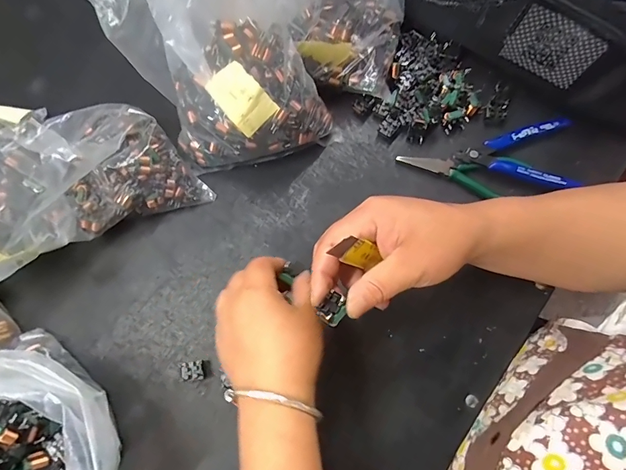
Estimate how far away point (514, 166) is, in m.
0.367
